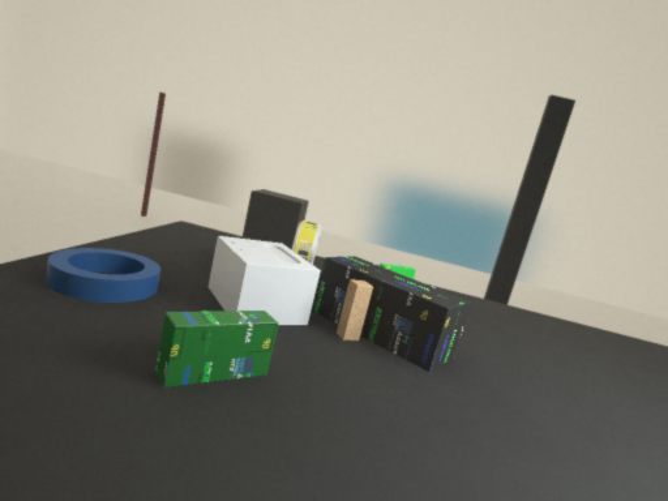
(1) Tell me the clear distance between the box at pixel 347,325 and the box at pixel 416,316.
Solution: 0.6 centimetres
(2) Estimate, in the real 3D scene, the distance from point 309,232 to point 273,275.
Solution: 22.8 centimetres
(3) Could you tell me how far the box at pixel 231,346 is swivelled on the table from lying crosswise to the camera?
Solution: 36 deg
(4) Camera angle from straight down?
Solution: 79 deg
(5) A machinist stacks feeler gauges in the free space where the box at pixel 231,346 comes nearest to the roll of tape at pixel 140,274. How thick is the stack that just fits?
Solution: 13.8 centimetres
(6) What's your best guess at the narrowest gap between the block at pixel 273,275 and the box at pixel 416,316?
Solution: 2.8 centimetres
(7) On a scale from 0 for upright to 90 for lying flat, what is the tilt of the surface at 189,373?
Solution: 0 deg
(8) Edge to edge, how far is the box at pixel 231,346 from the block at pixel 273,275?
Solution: 7.8 centimetres
